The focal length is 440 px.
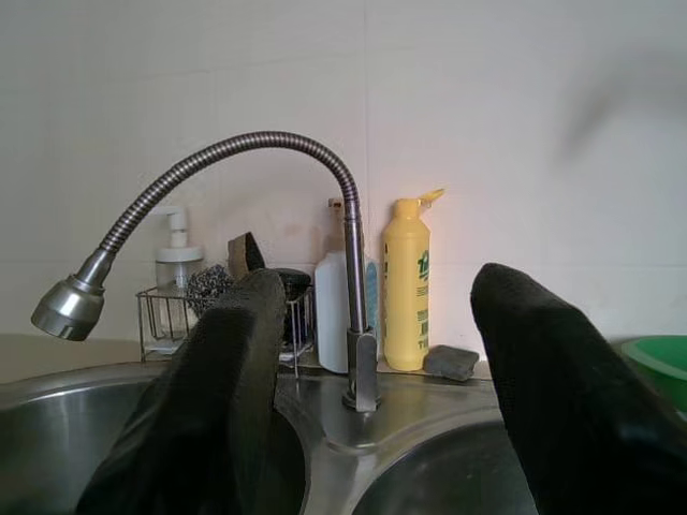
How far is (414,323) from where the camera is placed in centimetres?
46.3

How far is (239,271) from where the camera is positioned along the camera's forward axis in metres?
0.45

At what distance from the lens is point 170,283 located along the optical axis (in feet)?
1.73

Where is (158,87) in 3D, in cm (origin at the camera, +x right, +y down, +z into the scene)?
(-23.5, -21.0, 55.3)

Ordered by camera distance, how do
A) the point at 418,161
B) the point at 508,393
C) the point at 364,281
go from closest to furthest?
the point at 508,393 < the point at 364,281 < the point at 418,161

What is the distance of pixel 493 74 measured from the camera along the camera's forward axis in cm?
46.0

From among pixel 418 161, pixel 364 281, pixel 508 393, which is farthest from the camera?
pixel 418 161

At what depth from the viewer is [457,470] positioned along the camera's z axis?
0.36 m

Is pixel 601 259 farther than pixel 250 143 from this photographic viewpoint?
Yes

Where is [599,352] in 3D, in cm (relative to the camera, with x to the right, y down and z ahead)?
(3.7, 1.4, 6.2)

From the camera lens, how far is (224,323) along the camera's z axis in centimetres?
6.9

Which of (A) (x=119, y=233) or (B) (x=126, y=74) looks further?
(B) (x=126, y=74)

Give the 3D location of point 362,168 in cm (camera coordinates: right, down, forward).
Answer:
(2.2, -9.6, 50.2)

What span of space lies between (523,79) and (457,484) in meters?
0.40

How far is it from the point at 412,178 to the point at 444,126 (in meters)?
0.07

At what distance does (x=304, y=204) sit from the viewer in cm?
52.2

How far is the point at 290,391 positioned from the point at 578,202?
35.7 centimetres

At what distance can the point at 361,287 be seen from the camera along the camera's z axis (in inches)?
15.74

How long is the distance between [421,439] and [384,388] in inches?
3.55

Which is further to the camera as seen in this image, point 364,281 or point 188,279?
point 188,279

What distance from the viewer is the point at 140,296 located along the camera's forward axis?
0.56 meters

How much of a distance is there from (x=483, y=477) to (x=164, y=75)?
22.43 inches

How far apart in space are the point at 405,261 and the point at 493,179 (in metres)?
0.13
